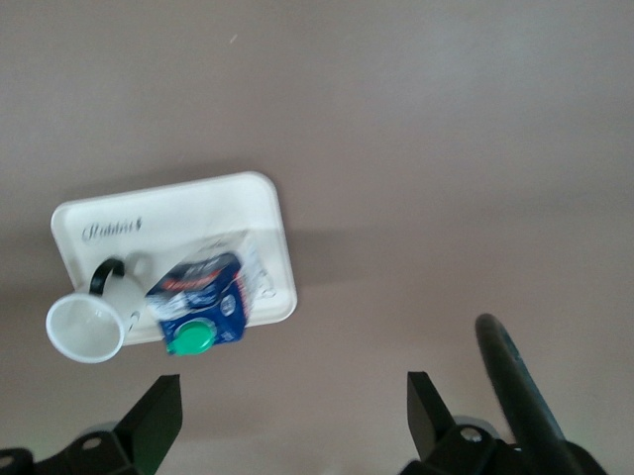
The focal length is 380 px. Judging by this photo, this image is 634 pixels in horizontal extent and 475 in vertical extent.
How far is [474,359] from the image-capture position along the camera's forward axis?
606 millimetres

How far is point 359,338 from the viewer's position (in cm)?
59.2

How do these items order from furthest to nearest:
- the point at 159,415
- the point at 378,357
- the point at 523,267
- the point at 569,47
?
the point at 378,357, the point at 523,267, the point at 569,47, the point at 159,415

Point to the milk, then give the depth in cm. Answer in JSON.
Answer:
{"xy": [199, 303], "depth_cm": 34.3}

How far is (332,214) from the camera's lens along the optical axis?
528mm

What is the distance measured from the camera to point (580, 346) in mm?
601

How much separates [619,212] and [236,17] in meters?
0.571

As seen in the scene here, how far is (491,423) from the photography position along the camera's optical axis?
0.648m

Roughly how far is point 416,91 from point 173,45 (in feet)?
0.992

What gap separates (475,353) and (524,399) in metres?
0.552

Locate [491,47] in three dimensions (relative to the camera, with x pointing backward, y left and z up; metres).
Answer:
(-0.463, -0.210, 0.234)

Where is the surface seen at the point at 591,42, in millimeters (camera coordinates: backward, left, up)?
(-462, -331, 240)

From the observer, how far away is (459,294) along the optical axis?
56.9 centimetres

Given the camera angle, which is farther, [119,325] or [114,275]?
[114,275]

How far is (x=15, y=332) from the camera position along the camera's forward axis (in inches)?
22.97

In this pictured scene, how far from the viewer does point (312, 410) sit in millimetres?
636

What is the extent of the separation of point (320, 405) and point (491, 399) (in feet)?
0.935
